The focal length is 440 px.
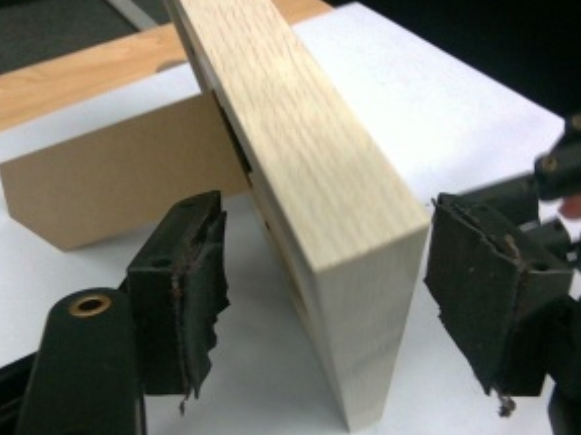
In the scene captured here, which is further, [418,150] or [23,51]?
[23,51]

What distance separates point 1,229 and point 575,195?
31.4 centimetres

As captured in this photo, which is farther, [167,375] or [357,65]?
[357,65]

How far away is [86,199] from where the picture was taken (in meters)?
0.251

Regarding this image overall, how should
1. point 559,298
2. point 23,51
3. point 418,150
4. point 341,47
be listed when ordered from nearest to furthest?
1. point 559,298
2. point 418,150
3. point 341,47
4. point 23,51

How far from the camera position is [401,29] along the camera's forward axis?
520 mm

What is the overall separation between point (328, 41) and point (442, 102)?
0.140m

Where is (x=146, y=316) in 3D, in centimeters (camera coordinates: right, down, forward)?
(-2.3, 1.6, 7.1)

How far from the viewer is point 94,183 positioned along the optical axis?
0.245 meters

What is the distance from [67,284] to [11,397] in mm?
220

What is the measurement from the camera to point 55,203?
258 millimetres

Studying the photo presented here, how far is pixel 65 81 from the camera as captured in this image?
0.401 metres

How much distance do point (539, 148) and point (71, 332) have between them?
44.6 cm

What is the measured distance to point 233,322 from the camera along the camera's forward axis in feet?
0.844

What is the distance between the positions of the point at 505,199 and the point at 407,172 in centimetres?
18.3

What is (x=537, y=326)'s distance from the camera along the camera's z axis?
75 mm

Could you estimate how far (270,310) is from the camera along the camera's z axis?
26.6 centimetres

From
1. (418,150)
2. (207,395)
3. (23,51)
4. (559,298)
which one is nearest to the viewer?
(559,298)

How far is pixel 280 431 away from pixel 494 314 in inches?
6.95

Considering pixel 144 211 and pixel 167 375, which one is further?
pixel 144 211

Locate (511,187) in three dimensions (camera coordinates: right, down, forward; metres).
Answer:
(0.092, -0.013, 0.183)

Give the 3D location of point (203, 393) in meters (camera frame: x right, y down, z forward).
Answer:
(-0.046, 0.092, 0.230)

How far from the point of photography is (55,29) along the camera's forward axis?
1528 mm
